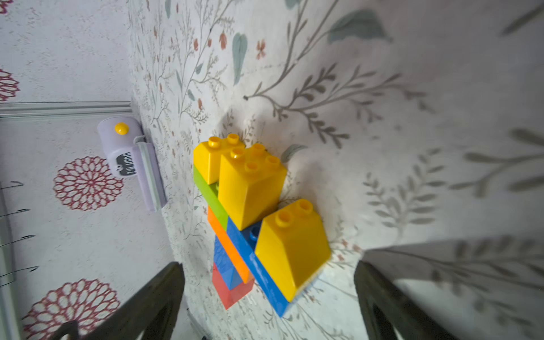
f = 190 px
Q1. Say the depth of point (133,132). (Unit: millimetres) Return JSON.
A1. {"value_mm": 541}

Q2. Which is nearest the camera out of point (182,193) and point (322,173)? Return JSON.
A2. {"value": "point (322,173)"}

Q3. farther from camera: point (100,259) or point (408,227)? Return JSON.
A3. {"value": "point (100,259)"}

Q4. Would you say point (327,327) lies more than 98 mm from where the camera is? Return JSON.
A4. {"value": true}

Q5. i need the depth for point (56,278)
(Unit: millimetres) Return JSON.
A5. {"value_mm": 535}

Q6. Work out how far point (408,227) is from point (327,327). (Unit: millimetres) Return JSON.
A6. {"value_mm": 95}

